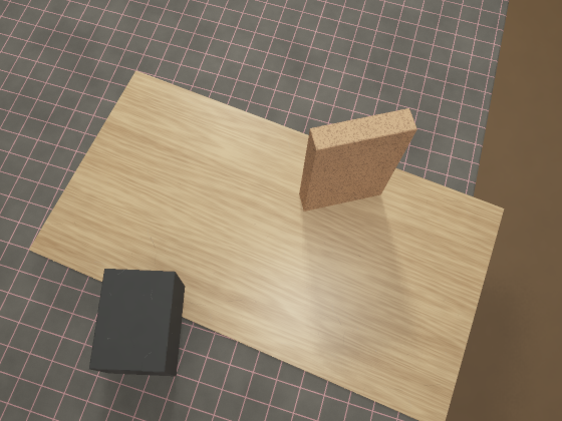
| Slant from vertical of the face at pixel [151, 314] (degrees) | 90 |
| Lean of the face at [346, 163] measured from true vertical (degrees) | 0 |
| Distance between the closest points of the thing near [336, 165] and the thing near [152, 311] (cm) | 16.0 |
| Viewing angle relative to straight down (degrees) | 19 |
